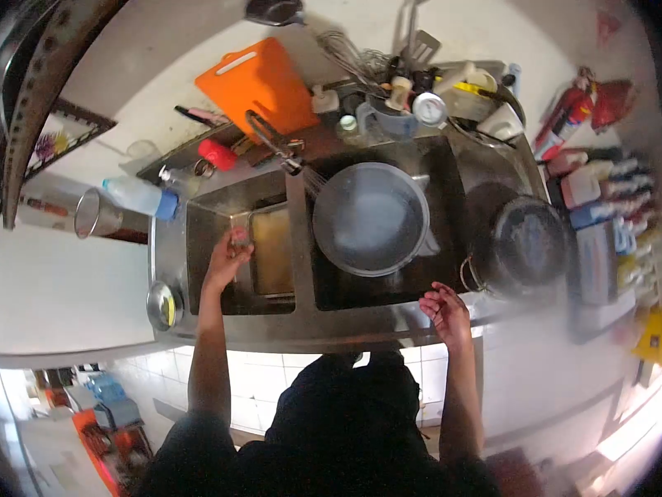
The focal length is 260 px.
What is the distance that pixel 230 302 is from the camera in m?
1.124

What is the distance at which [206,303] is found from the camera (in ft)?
1.419

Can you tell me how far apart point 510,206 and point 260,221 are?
962 mm

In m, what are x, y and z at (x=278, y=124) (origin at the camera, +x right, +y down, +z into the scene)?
(-0.150, -0.363, 0.672)

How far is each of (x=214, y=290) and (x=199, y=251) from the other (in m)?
0.591

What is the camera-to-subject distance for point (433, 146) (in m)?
0.765

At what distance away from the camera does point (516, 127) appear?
0.475 meters

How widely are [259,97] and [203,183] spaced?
17.64 inches

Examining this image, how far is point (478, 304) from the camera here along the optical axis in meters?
0.574

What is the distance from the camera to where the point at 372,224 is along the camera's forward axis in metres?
0.804

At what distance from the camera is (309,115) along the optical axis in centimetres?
66.3

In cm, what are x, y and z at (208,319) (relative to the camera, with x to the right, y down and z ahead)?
(-22.8, 13.5, 42.8)

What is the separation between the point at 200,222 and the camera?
96.3 cm

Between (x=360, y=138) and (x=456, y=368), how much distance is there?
62.9 centimetres

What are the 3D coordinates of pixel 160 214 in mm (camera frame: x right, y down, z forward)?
(-747, -147, 932)

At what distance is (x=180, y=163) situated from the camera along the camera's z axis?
2.756 ft

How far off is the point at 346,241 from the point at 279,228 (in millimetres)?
366
